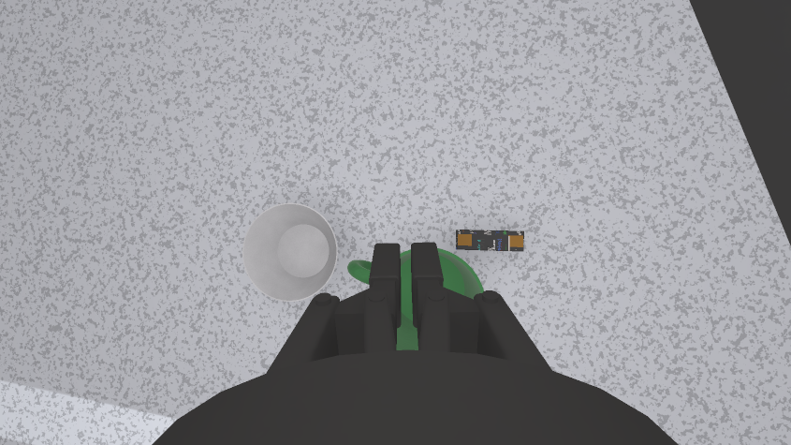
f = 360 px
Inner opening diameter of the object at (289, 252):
3.2 in
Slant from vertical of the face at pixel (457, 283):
89°
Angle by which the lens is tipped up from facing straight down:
7°
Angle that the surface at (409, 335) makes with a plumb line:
4°
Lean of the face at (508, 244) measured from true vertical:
90°
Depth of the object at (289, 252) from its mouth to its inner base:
1.3 in
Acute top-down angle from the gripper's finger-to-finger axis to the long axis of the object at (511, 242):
3°
